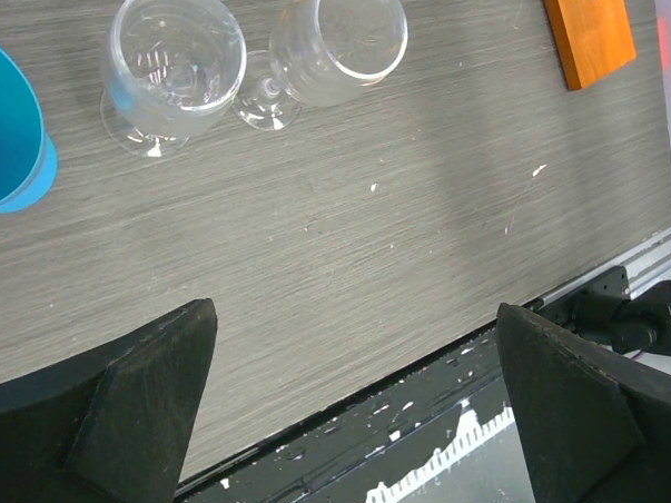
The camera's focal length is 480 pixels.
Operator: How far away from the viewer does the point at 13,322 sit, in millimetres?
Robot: roughly 356 millimetres
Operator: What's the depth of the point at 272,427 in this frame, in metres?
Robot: roughly 0.448 metres
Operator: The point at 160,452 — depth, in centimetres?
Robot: roughly 11.2 centimetres
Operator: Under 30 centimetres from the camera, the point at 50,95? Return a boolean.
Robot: false
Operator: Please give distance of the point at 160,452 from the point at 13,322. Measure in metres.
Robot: roughly 0.310 metres
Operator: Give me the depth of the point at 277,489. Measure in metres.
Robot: roughly 0.453 metres
